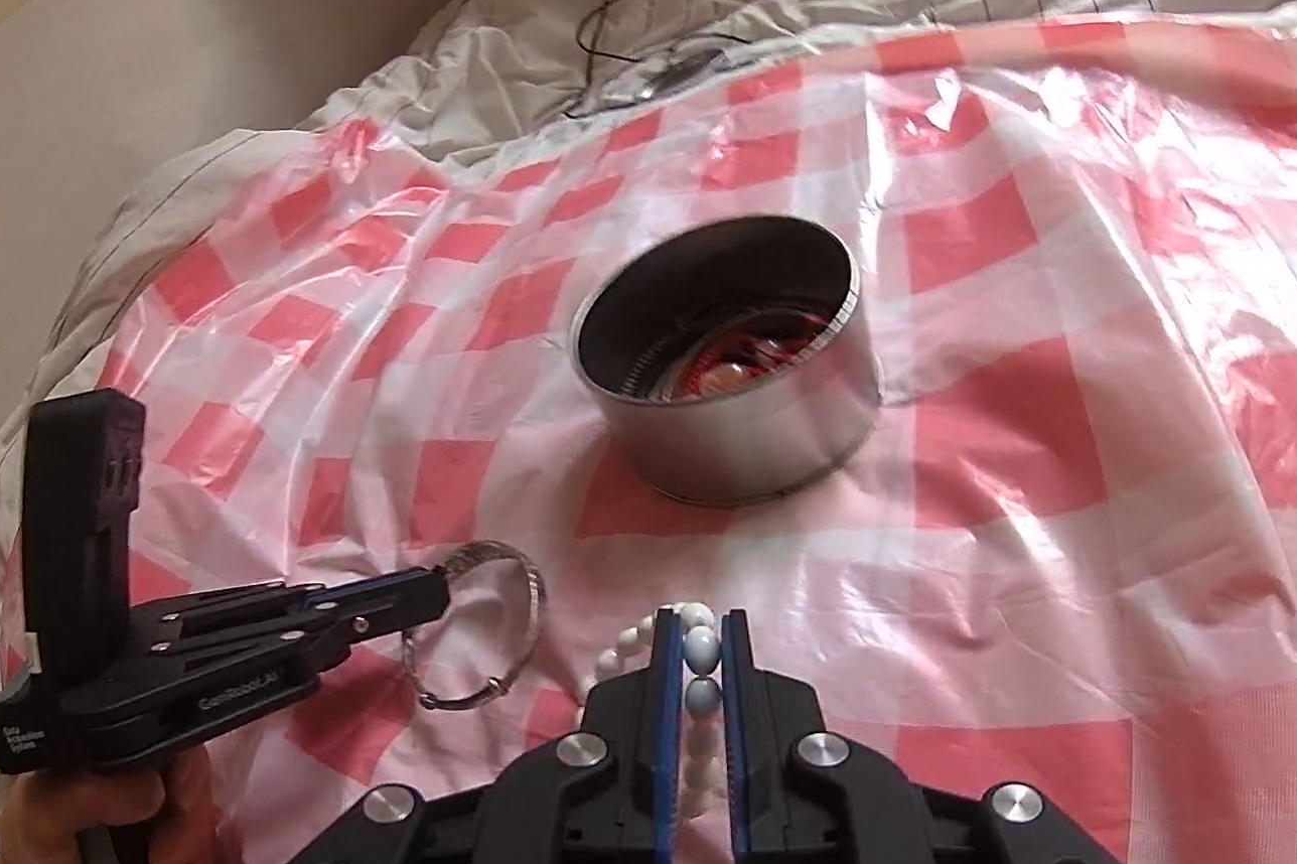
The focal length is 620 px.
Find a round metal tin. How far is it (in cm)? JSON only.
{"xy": [750, 450], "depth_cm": 18.0}
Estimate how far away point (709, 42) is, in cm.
52.8
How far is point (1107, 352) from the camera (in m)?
0.14
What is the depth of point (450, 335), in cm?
32.5
